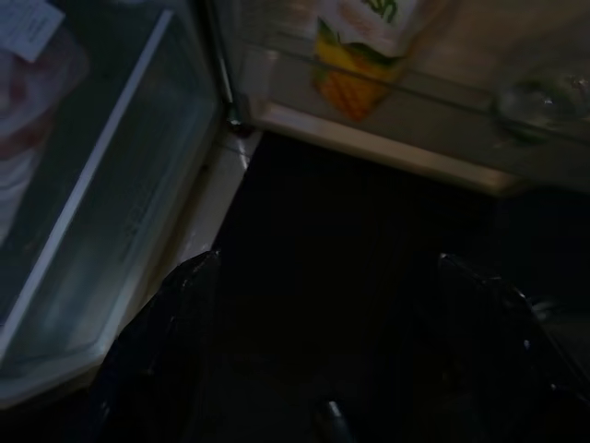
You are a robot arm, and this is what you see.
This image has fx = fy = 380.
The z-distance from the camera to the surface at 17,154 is 25 centimeters.
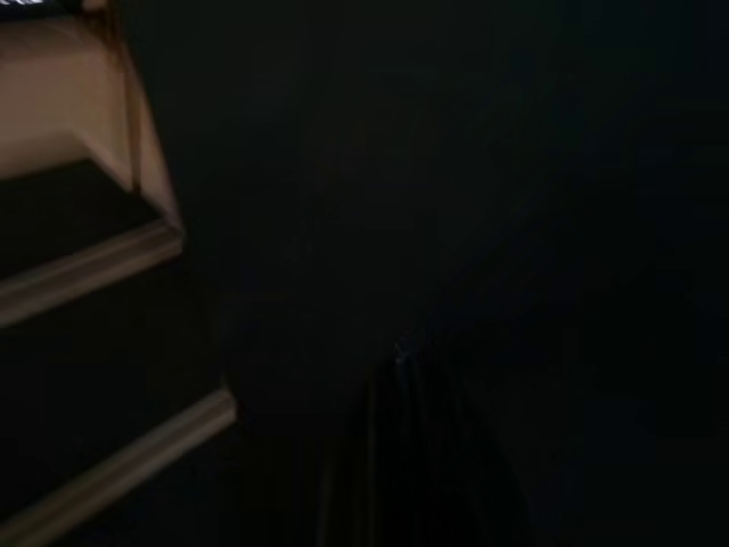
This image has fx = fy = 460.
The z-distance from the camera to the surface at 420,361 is 10 centimeters.
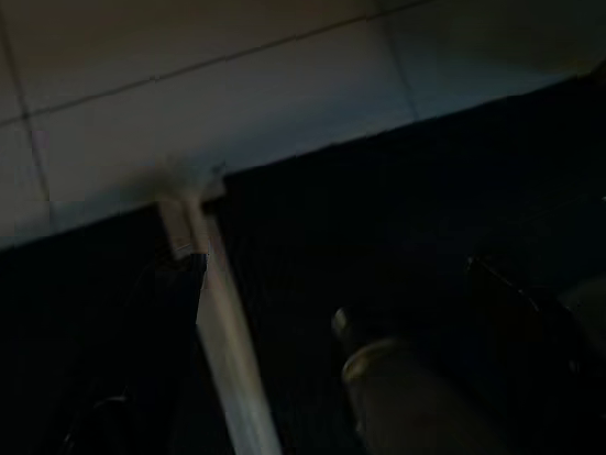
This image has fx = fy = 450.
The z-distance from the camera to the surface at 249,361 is 46 centimeters.
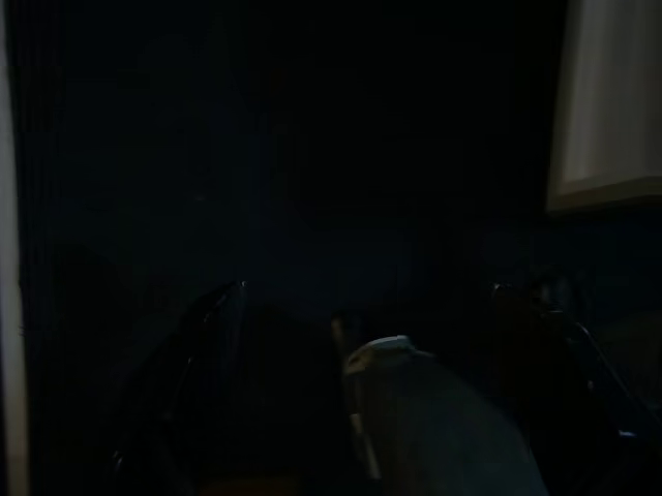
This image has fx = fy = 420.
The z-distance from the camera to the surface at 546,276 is 47 centimeters.
